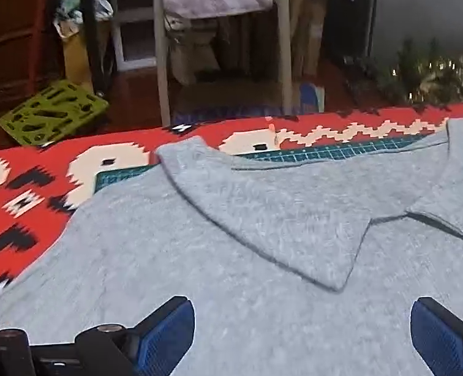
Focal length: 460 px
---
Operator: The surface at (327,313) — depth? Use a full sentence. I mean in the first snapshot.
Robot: From the lens, the surface at (327,313) is about 0.236 meters away.
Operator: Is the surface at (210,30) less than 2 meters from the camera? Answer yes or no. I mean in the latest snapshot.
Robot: Yes
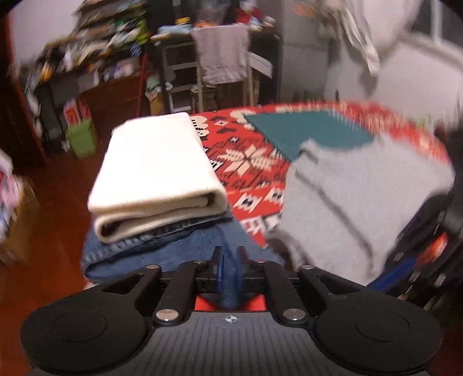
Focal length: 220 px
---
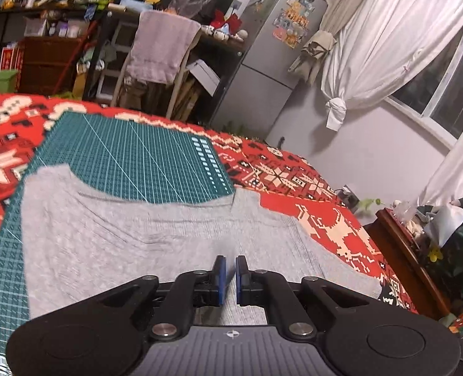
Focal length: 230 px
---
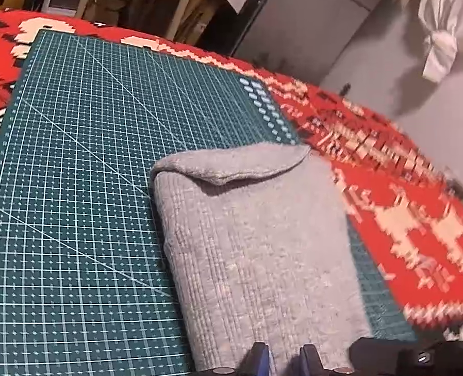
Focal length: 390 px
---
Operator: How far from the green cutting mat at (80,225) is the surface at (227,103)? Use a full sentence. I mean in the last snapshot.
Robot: The green cutting mat at (80,225) lies at a distance from the surface at (227,103) of about 0.240 meters.
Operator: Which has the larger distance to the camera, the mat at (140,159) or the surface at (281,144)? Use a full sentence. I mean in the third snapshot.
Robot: Of the mat at (140,159) and the surface at (281,144), the one with the larger depth is the surface at (281,144).
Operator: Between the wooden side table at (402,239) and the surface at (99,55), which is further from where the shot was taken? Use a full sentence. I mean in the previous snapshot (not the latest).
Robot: Of the surface at (99,55) and the wooden side table at (402,239), the one farther from the camera is the surface at (99,55).
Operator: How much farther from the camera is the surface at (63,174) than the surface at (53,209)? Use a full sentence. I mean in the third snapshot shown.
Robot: The distance from the camera to the surface at (63,174) minus the distance to the surface at (53,209) comes out to 0.034 meters.
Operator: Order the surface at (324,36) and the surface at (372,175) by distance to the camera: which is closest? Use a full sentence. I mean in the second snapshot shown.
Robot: Looking at the surface at (324,36) and the surface at (372,175), what sits nearer the lens is the surface at (372,175).
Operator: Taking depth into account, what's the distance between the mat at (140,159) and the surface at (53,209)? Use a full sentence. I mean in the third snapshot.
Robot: The mat at (140,159) and the surface at (53,209) are 0.162 meters apart.
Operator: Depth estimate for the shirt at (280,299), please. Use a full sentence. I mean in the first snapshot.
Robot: Relative to the camera, the shirt at (280,299) sits at a depth of 0.245 meters.
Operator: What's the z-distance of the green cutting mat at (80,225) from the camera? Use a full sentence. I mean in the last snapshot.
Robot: Looking through the camera, the green cutting mat at (80,225) is about 0.205 meters away.
